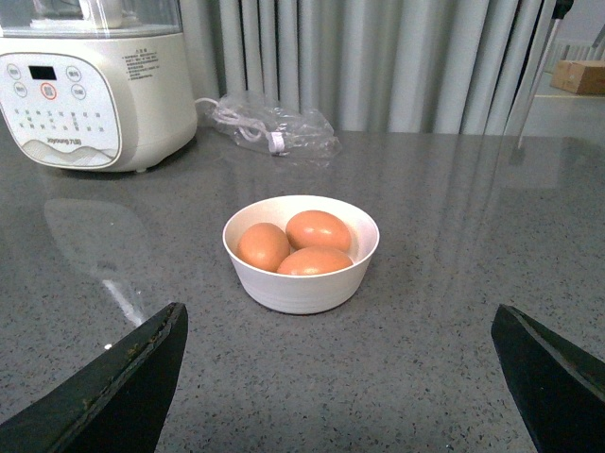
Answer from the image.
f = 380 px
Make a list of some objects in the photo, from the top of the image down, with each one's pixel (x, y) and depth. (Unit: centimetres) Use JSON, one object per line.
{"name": "white curtain", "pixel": [438, 66], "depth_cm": 65.4}
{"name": "white kitchen appliance", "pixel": [89, 85], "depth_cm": 41.8}
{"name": "clear plastic bag", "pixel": [254, 121], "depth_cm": 61.3}
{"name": "white power cord", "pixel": [252, 130], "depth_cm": 61.2}
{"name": "brown egg", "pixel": [314, 227], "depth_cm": 31.3}
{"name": "brown egg", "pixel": [265, 245], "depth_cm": 28.6}
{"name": "brown egg", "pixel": [319, 260], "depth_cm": 26.5}
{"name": "white bowl", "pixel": [319, 293], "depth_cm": 25.8}

